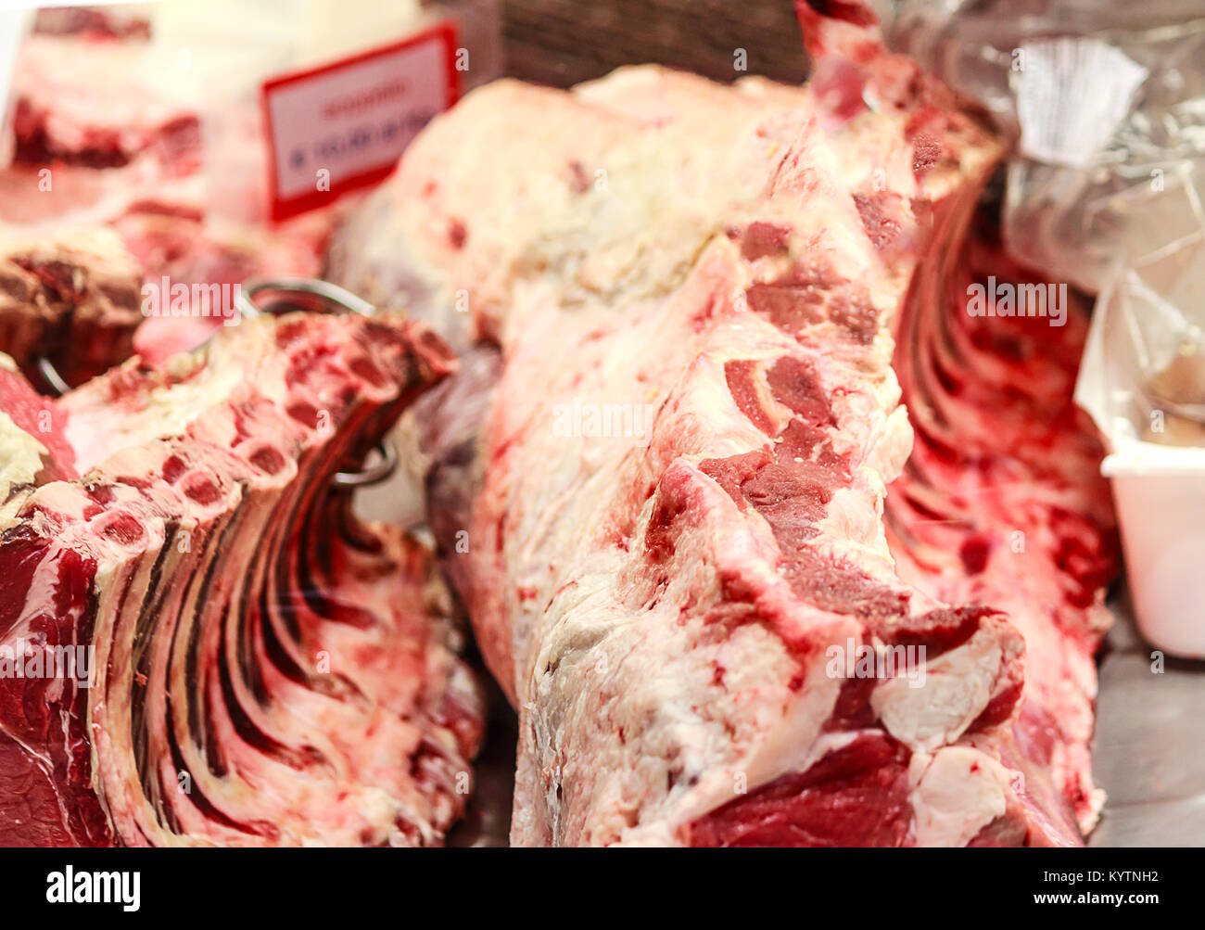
true width of the metal hook located at (341, 306) = 6.7 centimeters.
the red bordered sign located at (354, 118) end-to-end length = 13.6 centimeters.
the metal hook located at (341, 306) z distance from camera = 104.2 centimeters.
